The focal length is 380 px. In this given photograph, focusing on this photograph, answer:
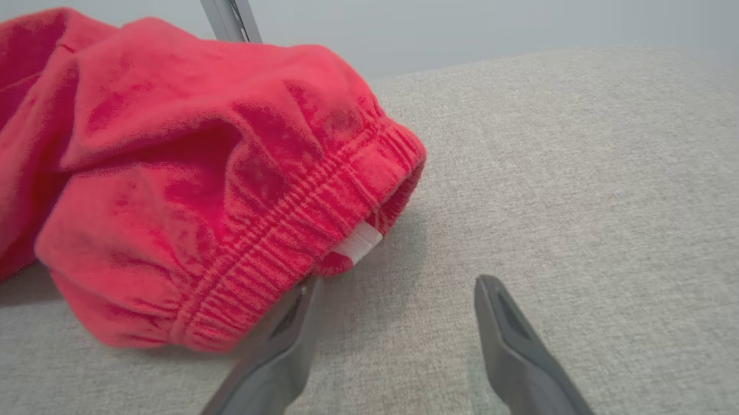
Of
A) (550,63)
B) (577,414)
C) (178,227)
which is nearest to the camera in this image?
(577,414)

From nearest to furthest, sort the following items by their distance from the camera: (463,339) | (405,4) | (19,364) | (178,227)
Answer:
(178,227) < (463,339) < (19,364) < (405,4)

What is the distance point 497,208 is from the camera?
169 millimetres

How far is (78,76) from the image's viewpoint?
0.112 meters

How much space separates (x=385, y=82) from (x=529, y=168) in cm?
17.0

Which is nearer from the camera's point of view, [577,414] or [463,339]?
[577,414]

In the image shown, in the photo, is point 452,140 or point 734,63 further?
point 734,63

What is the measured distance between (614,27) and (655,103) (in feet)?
1.592

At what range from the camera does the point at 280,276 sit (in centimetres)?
9.6

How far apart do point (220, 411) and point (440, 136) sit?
195mm

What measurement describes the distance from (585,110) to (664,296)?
143 mm

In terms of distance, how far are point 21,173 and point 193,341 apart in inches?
3.10

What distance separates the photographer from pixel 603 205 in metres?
0.161

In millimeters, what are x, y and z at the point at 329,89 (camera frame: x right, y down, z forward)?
(-10, -29, 98)

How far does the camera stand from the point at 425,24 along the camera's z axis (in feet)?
1.976

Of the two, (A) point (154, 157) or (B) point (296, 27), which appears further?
(B) point (296, 27)

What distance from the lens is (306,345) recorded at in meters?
0.084

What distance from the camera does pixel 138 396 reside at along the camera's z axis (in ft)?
0.408

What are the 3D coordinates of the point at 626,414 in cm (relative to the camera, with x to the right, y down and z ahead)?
(7.3, 5.9, 9.6)

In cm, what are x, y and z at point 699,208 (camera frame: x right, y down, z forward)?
(14.2, 0.0, 15.2)

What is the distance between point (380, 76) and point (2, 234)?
1.894 ft

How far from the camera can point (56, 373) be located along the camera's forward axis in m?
0.137

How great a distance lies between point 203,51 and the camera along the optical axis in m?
0.122
